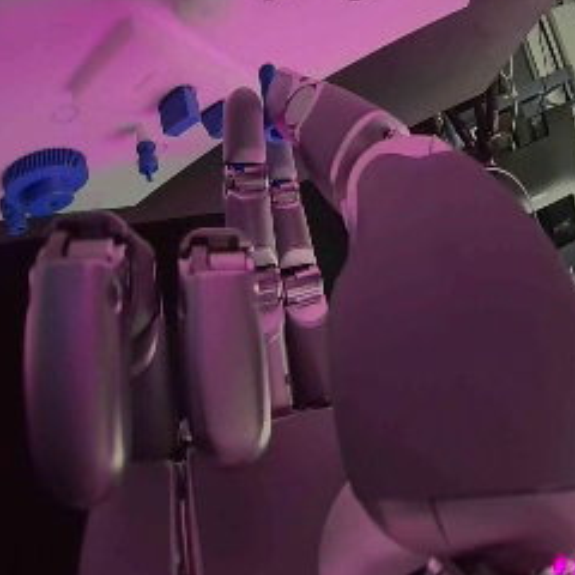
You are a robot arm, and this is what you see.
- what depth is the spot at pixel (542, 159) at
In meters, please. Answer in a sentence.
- The spot at pixel (542, 159) lies at roughly 1.102 meters from the camera.
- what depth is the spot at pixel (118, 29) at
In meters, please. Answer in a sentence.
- The spot at pixel (118, 29) lies at roughly 0.113 meters from the camera.
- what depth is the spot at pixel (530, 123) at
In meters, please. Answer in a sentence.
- The spot at pixel (530, 123) lies at roughly 1.104 meters from the camera.
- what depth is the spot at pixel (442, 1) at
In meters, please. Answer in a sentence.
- The spot at pixel (442, 1) lies at roughly 0.175 meters from the camera.
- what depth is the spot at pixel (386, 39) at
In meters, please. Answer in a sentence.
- The spot at pixel (386, 39) lies at roughly 0.208 meters from the camera.
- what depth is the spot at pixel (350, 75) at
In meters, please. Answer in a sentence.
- The spot at pixel (350, 75) lies at roughly 0.262 meters from the camera.
